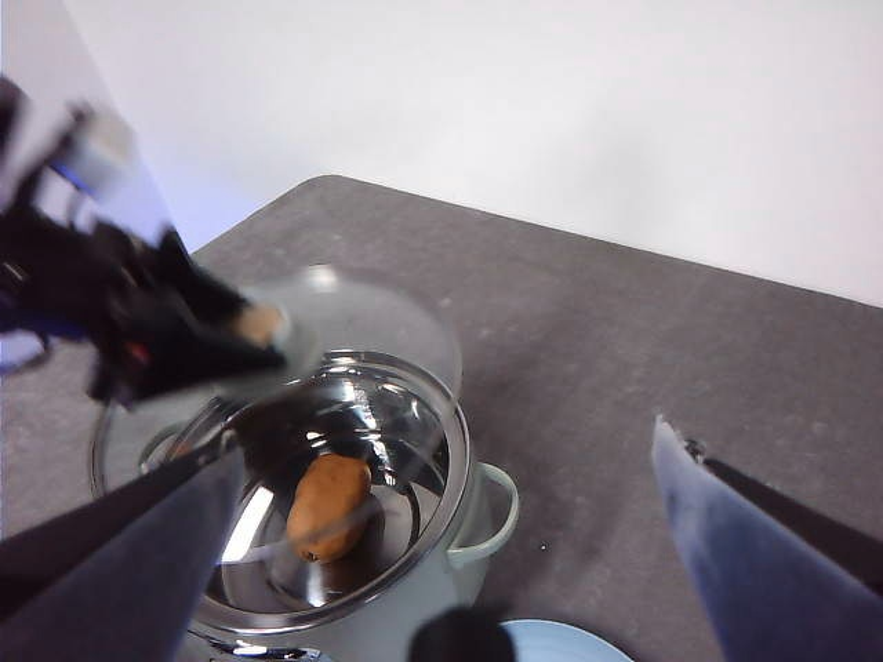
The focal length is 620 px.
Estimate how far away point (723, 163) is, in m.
0.680
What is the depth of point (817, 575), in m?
0.085
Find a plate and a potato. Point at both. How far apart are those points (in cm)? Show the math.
Plate: pixel (541, 640), depth ≈ 44.9 cm
Potato: pixel (335, 483), depth ≈ 47.4 cm
Gap across the image ≈ 18.6 cm
Depth gap = 47.4 − 44.9 = 2.5 cm
Straight-line distance = √(gap across the image² + depth gap²) = √(18.6² + 2.5²) = 18.8 cm
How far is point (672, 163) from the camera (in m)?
0.715
